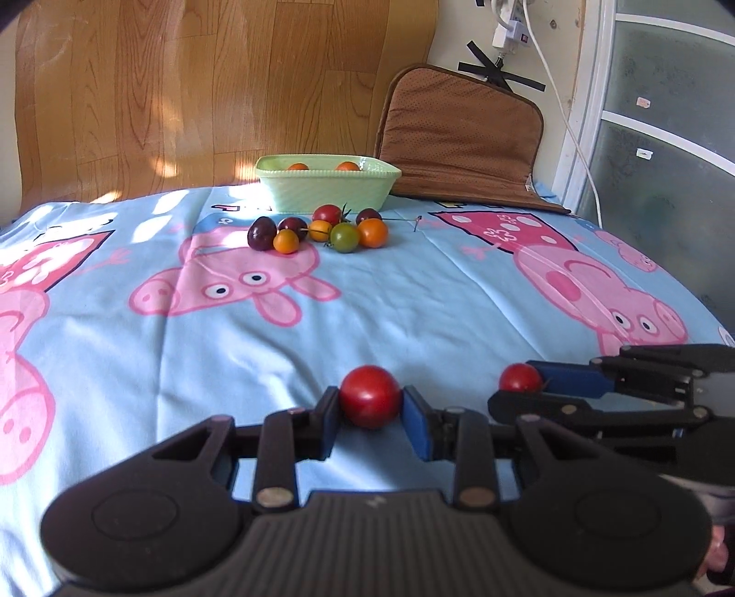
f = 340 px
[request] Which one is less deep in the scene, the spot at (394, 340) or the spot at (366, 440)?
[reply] spot at (366, 440)
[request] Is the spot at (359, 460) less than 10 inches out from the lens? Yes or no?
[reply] Yes
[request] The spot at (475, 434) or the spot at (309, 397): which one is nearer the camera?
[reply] spot at (475, 434)
